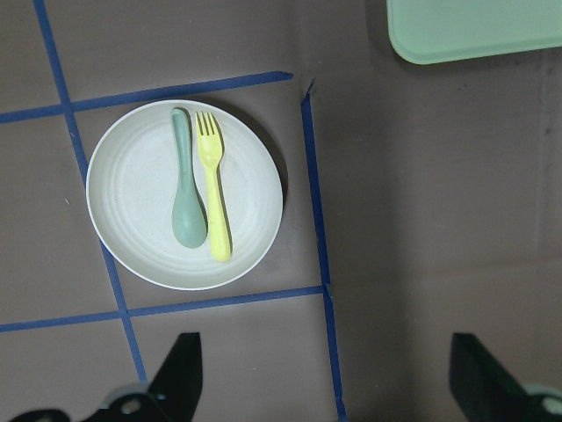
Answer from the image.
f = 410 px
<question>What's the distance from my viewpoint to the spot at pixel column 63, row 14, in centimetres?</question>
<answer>About 39.2cm</answer>
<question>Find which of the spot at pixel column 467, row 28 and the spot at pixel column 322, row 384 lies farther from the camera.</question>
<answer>The spot at pixel column 322, row 384</answer>
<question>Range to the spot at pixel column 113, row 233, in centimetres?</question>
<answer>About 44.1cm</answer>
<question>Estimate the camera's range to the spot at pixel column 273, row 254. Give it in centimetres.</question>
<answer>About 46.3cm</answer>
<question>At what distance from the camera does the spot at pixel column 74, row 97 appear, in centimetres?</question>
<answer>About 41.4cm</answer>
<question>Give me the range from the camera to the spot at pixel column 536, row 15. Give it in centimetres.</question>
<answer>About 39.1cm</answer>
